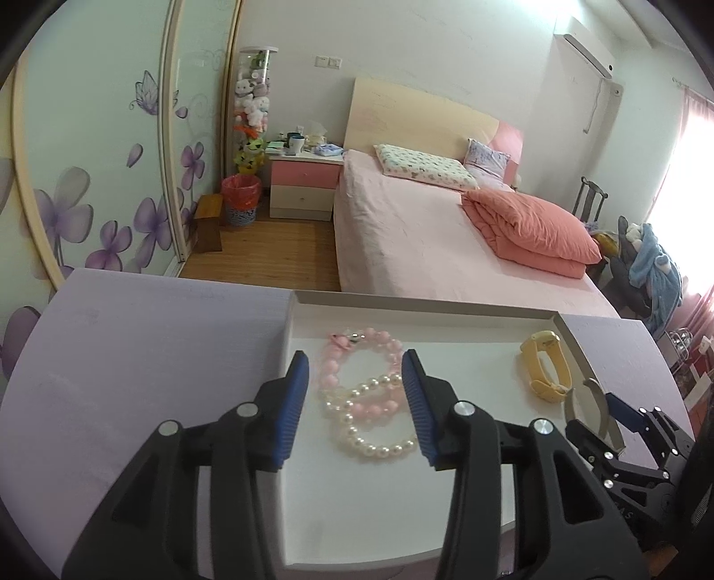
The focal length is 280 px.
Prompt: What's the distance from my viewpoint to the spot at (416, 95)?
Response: 61.3 inches

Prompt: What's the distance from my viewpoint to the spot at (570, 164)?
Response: 78.4 inches

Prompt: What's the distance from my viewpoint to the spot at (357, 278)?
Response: 40.9 inches

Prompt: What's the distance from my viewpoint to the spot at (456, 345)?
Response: 10.2 inches

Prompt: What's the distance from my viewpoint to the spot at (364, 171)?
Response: 59.2 inches

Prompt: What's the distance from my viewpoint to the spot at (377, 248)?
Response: 37.6 inches

